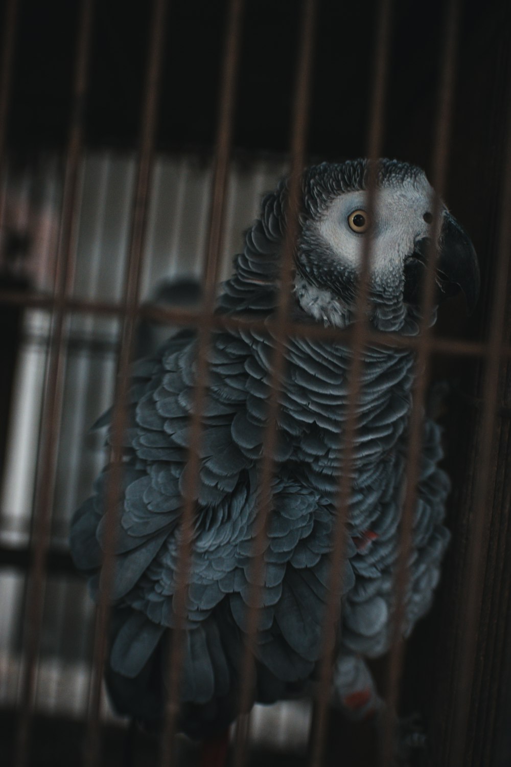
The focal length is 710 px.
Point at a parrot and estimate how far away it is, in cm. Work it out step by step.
Pixel: (290, 457)
Endpoints: (185, 728), (391, 162)
Apparent size = sqrt((391 - 185)^2 + (728 - 162)^2) = 602 px
Physical size ≈ 23.0 cm
Distance = focal length * physical size / apparent size = 710 * 23.0 / 602 = 27.1 cm
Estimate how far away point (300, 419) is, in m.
0.266
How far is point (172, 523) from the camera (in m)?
0.270
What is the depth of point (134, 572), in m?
0.267
